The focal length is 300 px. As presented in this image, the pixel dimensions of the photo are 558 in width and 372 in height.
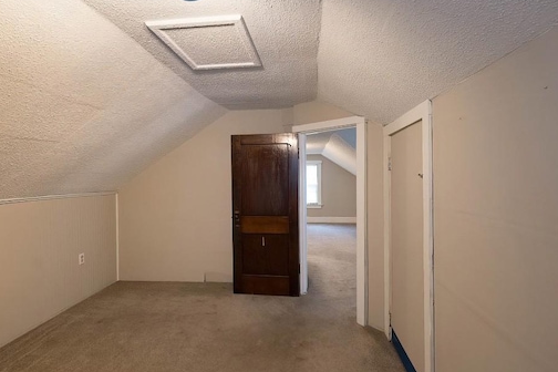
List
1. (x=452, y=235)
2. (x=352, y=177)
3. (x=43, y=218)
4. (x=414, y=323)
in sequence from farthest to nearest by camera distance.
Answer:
(x=352, y=177)
(x=43, y=218)
(x=414, y=323)
(x=452, y=235)

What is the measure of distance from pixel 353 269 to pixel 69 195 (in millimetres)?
3675

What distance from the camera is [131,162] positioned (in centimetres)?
334

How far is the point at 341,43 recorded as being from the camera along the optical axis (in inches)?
62.9

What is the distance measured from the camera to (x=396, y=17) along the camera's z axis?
3.72ft

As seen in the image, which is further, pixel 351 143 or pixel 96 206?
pixel 351 143

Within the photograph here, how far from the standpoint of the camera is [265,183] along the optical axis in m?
3.40

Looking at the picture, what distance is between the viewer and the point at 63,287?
118 inches

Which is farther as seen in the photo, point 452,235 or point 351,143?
point 351,143

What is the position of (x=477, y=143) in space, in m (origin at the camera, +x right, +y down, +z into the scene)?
(0.81, -0.17, 1.20)

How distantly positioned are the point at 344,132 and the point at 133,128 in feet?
12.8

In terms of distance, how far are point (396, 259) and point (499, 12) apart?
1875 mm

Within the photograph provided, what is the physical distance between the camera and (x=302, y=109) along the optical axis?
3313 millimetres

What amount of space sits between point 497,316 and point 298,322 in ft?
6.33

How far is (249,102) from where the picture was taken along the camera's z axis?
3.23 metres

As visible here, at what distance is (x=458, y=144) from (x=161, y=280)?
12.2 feet

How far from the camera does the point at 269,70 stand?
2.22 m

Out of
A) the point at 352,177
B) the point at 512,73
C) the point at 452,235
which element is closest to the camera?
the point at 512,73

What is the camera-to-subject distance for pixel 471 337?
129 centimetres

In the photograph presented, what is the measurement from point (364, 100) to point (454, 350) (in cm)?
167

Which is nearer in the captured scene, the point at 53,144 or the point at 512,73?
the point at 512,73

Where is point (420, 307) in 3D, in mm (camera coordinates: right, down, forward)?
(873, 749, 1862)

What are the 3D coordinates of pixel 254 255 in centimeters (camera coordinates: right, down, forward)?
(-29, 79, 345)
